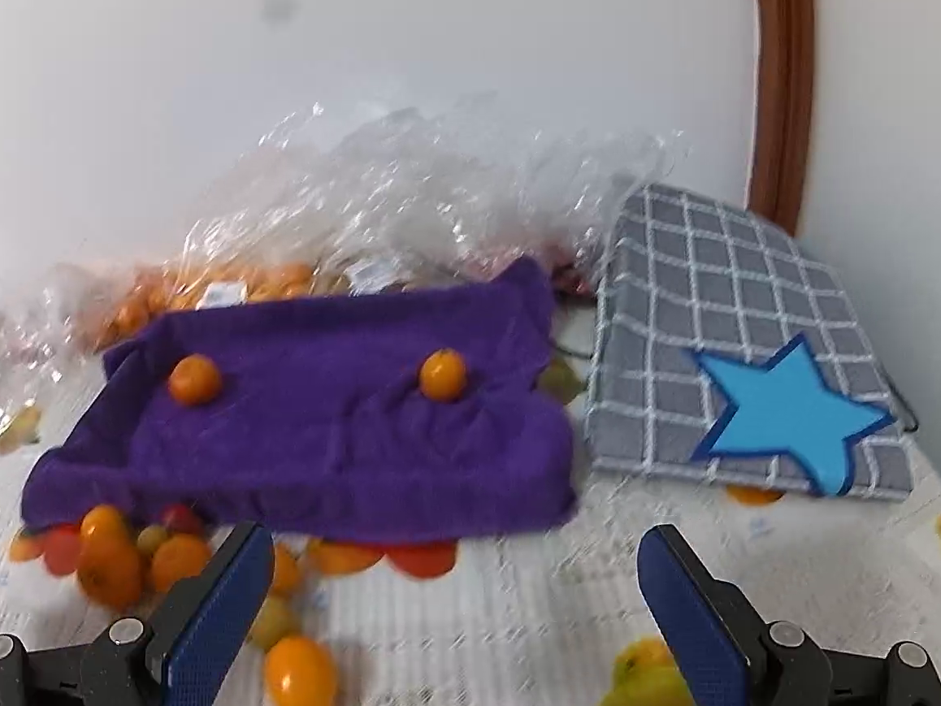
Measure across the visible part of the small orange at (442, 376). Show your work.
Actual size ~ 3.5 cm
Opposite edges: (442, 349), (442, 401)
Size in the image = 401 - 349 = 52 px
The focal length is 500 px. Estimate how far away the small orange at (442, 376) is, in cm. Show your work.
Depth = focal length * actual size / size in the image = 500 * 3.5 / 52 = 33.7 cm
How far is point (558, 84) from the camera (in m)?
0.468
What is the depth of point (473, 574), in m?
0.243
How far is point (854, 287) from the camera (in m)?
0.423
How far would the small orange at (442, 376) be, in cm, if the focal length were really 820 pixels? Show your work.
Depth = focal length * actual size / size in the image = 820 * 3.5 / 52 = 55.2 cm
